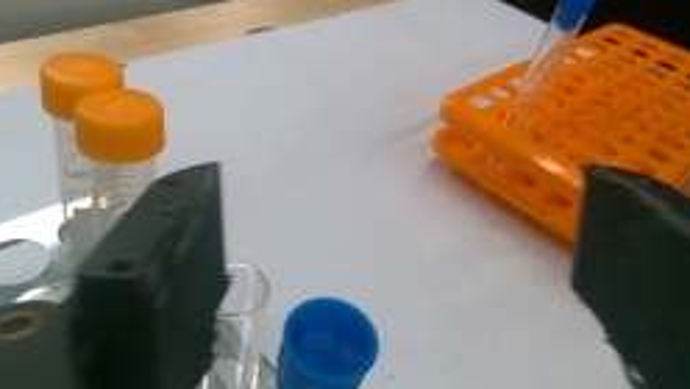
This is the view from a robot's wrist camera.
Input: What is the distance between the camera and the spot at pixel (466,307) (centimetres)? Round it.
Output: 29 cm
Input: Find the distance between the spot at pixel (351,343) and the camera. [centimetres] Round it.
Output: 10 cm
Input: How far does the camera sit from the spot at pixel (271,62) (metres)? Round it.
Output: 0.45 m
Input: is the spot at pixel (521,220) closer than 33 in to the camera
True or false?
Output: True
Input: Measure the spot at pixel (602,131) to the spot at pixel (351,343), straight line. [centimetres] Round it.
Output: 29 cm
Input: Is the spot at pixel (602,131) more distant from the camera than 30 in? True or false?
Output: False
